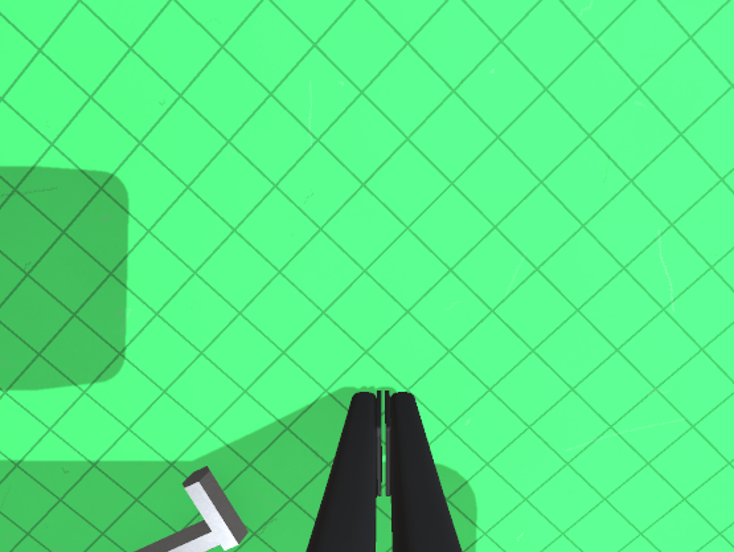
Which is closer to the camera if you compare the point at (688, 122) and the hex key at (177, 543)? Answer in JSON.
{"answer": "point at (688, 122)"}

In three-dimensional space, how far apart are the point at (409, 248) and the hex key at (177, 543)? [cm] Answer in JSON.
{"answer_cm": 10.4}

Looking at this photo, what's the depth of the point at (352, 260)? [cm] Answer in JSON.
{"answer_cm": 15.2}

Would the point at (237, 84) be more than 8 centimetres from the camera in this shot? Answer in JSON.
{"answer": true}

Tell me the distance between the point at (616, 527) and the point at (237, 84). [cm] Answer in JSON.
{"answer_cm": 15.8}

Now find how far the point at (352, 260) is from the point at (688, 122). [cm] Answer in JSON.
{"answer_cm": 8.8}

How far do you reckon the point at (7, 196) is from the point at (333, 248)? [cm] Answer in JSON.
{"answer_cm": 8.4}

